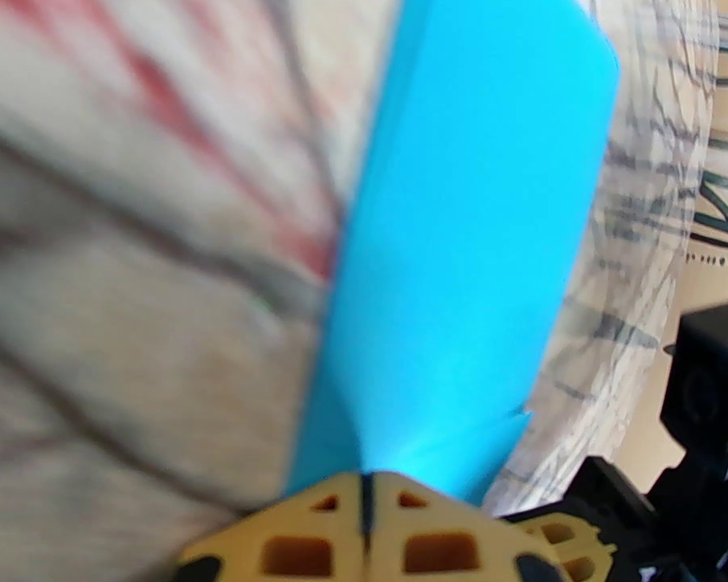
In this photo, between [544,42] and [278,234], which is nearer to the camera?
[278,234]

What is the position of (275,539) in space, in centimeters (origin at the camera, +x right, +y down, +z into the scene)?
(-1.3, 3.7, 7.2)

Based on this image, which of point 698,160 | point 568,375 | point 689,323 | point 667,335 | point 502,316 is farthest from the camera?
point 667,335

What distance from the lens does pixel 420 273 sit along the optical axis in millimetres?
90

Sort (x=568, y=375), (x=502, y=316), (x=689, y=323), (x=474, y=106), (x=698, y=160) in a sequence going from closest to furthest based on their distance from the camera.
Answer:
1. (x=474, y=106)
2. (x=502, y=316)
3. (x=689, y=323)
4. (x=568, y=375)
5. (x=698, y=160)

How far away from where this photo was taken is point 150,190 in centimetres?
4.9

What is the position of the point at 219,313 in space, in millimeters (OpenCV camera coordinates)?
(-17, 3, 61)

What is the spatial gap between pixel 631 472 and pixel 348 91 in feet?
2.559

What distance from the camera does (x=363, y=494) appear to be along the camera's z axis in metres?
0.086

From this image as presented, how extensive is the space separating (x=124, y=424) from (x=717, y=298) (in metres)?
0.725

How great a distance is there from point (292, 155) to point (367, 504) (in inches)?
2.19

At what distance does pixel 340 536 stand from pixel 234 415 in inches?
0.92

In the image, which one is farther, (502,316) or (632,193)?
(632,193)

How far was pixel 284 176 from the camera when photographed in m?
0.062

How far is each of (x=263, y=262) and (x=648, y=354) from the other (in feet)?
1.782

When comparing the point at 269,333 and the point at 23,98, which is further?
the point at 269,333

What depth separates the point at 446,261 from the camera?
3.76 inches

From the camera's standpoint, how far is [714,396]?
13.1 centimetres

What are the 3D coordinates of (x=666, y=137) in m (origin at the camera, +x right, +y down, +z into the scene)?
(0.174, -0.083, 0.261)

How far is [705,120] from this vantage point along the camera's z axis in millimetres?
457

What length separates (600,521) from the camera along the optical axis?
0.161m

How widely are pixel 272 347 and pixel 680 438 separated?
147mm

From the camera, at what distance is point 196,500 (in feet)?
0.222
